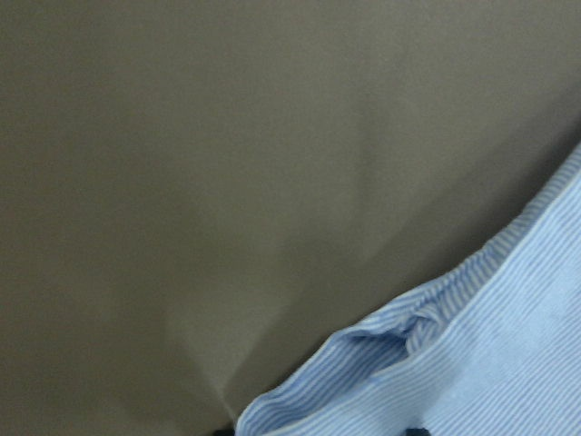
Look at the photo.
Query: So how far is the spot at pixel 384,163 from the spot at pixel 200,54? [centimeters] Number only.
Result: 7.3
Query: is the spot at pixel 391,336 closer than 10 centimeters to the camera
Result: Nope
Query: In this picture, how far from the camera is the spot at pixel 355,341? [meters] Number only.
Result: 0.151
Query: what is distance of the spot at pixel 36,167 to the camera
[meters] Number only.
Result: 0.130
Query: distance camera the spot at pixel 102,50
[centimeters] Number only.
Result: 13.0
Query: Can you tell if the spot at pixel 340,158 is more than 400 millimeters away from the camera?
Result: Nope
